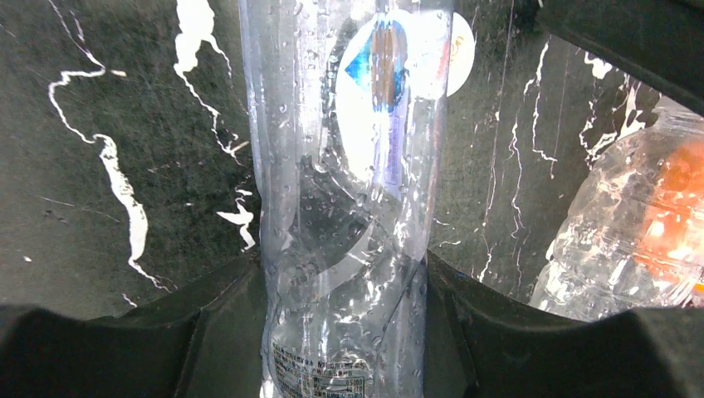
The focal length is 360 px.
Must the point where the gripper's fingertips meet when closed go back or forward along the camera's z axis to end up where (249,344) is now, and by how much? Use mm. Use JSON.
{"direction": "back", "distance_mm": 44}

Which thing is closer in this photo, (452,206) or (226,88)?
(226,88)

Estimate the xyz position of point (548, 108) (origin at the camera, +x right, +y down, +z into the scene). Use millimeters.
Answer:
(101, -47, 178)

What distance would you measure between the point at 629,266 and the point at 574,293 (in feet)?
0.15

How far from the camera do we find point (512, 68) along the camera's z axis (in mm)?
161

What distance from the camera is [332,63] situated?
2.99 inches

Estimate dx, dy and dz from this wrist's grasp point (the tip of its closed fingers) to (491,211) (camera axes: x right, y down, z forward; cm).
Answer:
(8.1, -1.3, 4.4)

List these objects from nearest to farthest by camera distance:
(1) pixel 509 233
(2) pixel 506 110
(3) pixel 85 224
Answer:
(3) pixel 85 224 → (2) pixel 506 110 → (1) pixel 509 233

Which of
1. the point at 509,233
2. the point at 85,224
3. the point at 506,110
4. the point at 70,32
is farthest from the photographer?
the point at 509,233

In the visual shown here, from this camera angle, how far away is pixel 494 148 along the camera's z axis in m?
0.18

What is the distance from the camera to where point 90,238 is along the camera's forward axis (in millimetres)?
128

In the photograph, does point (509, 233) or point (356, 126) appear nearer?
point (356, 126)

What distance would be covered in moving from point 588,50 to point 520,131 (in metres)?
0.05

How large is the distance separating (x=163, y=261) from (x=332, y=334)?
85 millimetres

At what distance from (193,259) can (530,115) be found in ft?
0.55

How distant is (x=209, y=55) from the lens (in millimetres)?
118

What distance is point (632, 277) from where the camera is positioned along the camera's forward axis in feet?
0.67

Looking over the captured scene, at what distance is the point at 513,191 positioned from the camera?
193 mm

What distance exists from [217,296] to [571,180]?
20.4 centimetres

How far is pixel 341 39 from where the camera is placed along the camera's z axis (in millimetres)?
74

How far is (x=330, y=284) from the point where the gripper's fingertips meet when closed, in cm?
6.1

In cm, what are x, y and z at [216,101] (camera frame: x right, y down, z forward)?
(-4.5, -3.5, 12.4)

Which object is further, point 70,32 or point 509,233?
point 509,233

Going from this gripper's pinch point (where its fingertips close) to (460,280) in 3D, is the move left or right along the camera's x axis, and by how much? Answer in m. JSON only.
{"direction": "right", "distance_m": 0.033}

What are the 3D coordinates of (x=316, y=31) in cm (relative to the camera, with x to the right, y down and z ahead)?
(-0.6, -3.5, 7.3)

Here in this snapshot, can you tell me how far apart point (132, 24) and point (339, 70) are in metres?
0.07

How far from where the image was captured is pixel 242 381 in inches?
3.88
